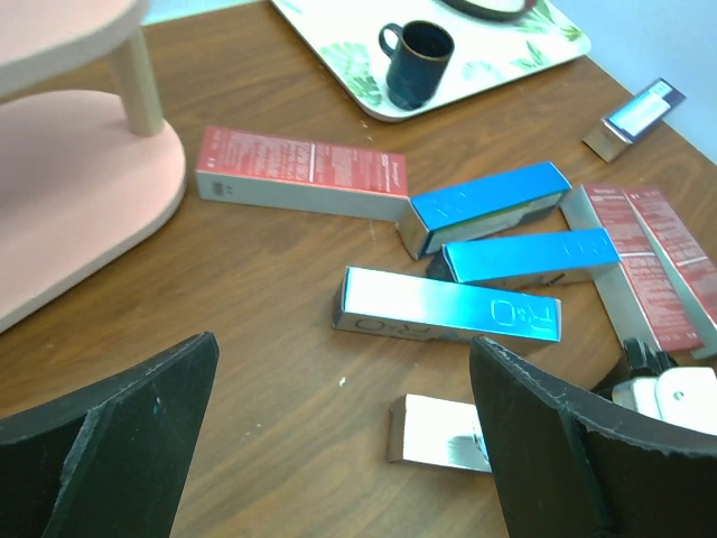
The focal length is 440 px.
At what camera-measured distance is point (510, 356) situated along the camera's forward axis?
0.392ft

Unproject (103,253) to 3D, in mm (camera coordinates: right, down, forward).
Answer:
(-205, -15, 338)

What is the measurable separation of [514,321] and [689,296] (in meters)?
0.221

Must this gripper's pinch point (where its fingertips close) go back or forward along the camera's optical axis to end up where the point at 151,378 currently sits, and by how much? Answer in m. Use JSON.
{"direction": "back", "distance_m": 0.047}

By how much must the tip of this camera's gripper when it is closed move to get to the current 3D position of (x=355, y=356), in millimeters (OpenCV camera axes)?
(0, 47, 225)

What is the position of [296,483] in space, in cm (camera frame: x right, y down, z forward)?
(-5.1, 15.4, 31.7)

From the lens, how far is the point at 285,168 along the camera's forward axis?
1.315ft

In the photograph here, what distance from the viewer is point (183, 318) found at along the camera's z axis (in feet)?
1.167

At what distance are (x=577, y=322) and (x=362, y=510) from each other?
0.279 metres

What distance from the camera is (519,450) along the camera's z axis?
102mm

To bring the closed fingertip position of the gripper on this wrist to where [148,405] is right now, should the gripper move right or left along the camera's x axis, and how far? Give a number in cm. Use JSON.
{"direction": "left", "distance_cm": 4.2}

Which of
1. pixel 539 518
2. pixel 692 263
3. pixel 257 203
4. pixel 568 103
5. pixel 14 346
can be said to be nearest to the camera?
pixel 539 518

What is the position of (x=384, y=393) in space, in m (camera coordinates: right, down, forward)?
(0.016, 0.101, 0.363)

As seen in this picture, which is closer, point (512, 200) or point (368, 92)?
point (512, 200)

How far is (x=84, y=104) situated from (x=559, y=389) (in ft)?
1.525

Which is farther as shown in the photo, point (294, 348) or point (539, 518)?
point (294, 348)

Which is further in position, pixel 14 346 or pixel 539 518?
pixel 14 346

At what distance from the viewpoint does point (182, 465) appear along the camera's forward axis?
119 millimetres

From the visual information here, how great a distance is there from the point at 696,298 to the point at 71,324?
57.3cm

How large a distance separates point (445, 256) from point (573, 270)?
13.5cm

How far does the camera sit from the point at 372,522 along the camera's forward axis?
0.315m

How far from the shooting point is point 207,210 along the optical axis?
409 mm

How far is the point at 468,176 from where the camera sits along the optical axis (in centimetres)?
50.5

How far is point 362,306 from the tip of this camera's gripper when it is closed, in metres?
0.195

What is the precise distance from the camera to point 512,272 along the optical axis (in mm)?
392

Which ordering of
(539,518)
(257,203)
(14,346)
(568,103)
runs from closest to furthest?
(539,518), (14,346), (257,203), (568,103)
